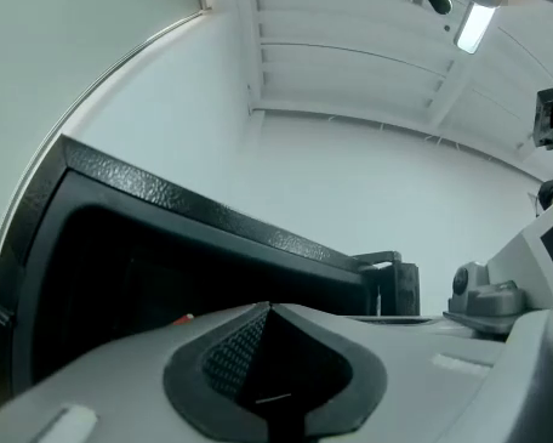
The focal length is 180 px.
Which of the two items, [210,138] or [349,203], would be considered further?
[349,203]

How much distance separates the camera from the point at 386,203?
4.459 ft

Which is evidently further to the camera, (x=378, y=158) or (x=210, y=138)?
(x=378, y=158)

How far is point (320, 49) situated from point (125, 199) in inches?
76.71

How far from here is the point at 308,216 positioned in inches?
51.37

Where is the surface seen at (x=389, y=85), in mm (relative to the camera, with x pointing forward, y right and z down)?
(1402, 1145, -1347)

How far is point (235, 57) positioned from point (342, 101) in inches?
46.30

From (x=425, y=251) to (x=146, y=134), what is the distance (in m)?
1.830

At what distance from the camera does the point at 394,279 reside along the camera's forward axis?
8.31 inches

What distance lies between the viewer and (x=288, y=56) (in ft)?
4.332

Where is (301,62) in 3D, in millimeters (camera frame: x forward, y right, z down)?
(1363, 241, -1473)

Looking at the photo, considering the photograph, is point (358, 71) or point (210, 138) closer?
point (210, 138)

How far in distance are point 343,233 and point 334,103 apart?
1.370 meters

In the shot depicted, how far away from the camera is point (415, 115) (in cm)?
162.6

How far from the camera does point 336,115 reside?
1.708m

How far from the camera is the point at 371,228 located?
1277 mm

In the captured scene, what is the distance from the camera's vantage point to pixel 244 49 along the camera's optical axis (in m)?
1.135
